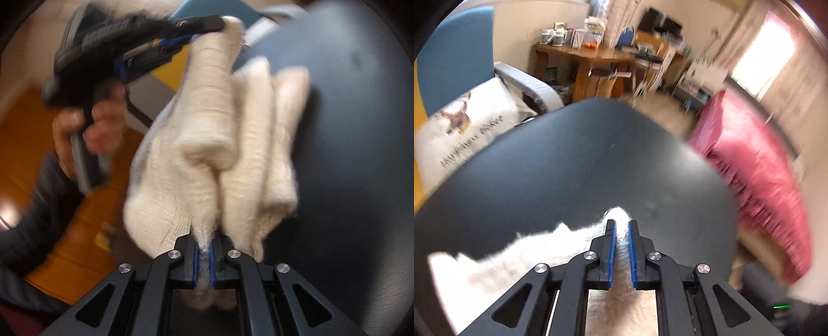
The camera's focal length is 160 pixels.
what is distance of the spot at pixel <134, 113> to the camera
119.1 centimeters
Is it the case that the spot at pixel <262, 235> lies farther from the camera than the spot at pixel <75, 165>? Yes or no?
No
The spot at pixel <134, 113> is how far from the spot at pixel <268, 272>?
142.4 centimeters
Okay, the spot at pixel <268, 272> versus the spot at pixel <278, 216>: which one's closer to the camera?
The spot at pixel <268, 272>
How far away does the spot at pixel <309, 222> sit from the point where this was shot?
8.2 centimeters
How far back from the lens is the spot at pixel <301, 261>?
7.5 centimeters
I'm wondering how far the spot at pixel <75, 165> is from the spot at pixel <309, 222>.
21.9 centimeters
